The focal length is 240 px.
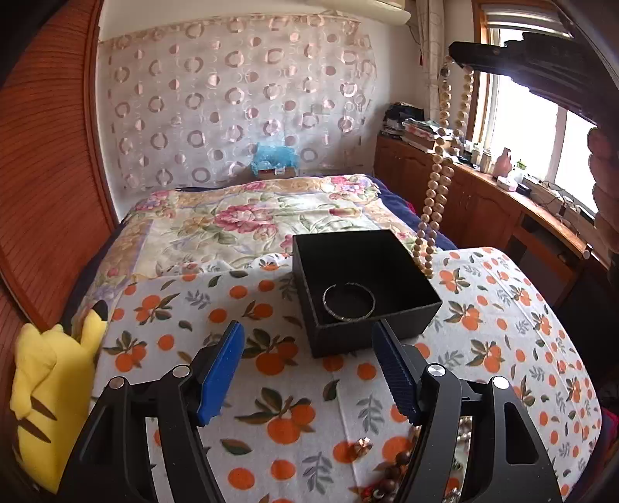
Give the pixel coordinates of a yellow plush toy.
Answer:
(50,406)

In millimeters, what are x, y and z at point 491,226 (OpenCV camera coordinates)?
(1067, -214, 1081)

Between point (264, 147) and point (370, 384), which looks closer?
point (370, 384)

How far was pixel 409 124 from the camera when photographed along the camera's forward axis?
1511 millimetres

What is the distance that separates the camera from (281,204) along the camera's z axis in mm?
1122

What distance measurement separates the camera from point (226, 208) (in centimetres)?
108.3

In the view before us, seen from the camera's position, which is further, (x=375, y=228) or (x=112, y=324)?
(x=375, y=228)

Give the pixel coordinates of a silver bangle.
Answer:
(349,302)

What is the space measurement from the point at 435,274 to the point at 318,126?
1880 millimetres

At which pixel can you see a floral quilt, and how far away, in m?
(252,217), 1.017 m

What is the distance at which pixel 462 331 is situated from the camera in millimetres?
239

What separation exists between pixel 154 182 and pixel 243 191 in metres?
1.075

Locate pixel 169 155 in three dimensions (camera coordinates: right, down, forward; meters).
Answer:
(-1.132, -0.874, 1.539)

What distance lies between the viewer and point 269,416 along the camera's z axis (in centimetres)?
16.9

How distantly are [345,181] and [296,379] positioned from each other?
1335 millimetres

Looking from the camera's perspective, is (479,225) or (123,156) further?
(123,156)

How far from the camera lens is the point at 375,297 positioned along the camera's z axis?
0.278 meters

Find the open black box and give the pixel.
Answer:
(406, 310)

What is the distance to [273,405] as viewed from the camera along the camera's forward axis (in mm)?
177

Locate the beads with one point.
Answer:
(434,184)

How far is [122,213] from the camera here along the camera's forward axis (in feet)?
5.371

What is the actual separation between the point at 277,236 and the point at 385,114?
1.804 m
